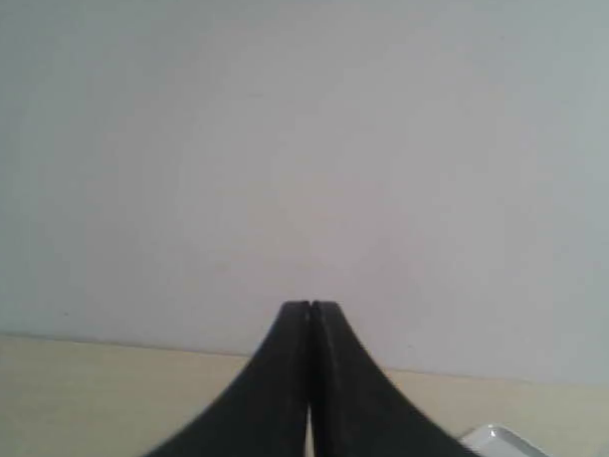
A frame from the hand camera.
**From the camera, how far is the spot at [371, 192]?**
21 inches

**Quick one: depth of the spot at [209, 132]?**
19 inches

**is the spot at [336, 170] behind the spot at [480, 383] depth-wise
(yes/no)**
no

